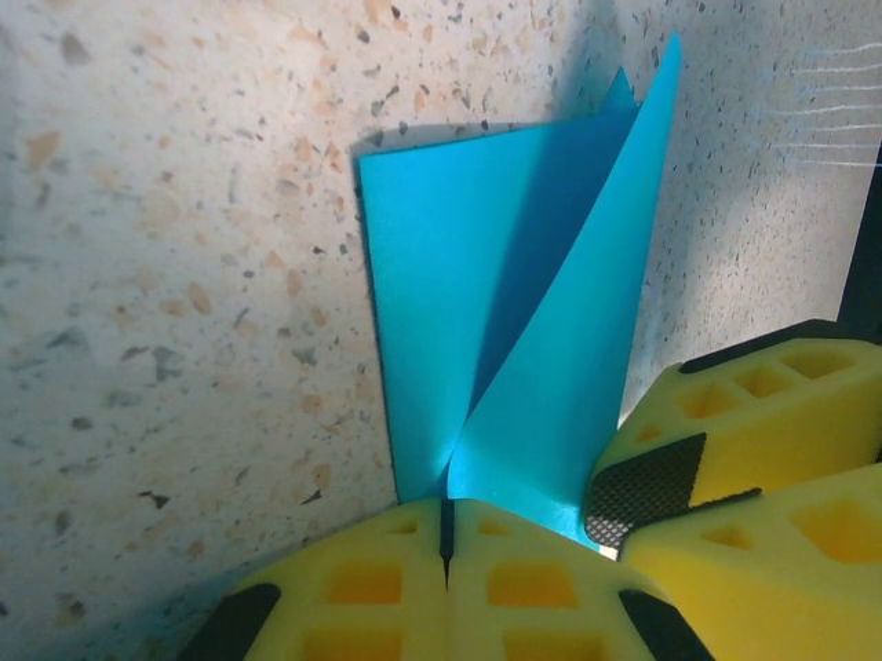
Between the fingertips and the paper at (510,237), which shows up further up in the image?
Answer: the paper at (510,237)
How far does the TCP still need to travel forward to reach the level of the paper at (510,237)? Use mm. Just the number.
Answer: 20
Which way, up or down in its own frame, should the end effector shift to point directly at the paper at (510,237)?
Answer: up
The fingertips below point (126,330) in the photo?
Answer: yes
